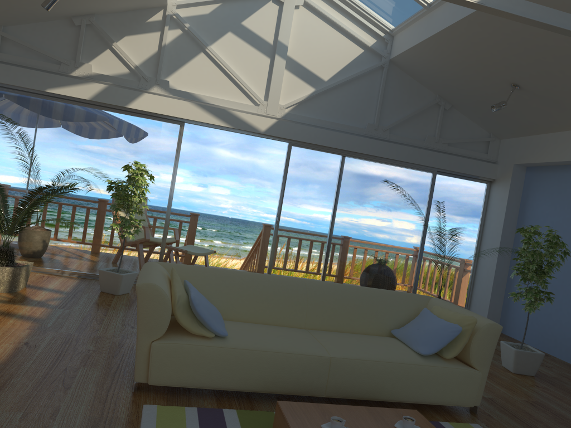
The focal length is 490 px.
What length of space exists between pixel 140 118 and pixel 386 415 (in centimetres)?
443

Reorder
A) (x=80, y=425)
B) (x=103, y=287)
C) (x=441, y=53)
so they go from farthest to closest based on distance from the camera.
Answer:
(x=441, y=53)
(x=103, y=287)
(x=80, y=425)

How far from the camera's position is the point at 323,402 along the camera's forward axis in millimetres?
3164

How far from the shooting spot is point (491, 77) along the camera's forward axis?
17.9 ft

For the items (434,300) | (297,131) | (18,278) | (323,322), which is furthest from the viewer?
(297,131)

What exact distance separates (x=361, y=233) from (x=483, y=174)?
6.23 ft

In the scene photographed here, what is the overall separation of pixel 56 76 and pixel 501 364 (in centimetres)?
553

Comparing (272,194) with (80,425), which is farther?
(272,194)

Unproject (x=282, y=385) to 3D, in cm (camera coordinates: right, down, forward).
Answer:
(-2, 103, 298)

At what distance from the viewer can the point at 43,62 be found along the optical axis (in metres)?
5.42

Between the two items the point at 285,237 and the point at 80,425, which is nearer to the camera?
the point at 80,425

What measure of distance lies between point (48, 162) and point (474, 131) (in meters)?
5.39

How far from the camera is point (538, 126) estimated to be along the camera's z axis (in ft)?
19.3

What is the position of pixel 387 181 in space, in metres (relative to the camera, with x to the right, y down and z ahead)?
(1.22, -0.39, 5.92)

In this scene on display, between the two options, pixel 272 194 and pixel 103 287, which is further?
pixel 272 194

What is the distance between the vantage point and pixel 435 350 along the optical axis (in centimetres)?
328

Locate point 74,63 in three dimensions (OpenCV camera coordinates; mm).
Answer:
(-2342, -1668, 5487)

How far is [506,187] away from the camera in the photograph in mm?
6504

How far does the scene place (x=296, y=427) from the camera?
89.3 inches

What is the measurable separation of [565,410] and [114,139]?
512 cm

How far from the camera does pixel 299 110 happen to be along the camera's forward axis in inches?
242

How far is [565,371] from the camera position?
4983mm

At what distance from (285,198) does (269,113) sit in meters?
1.06
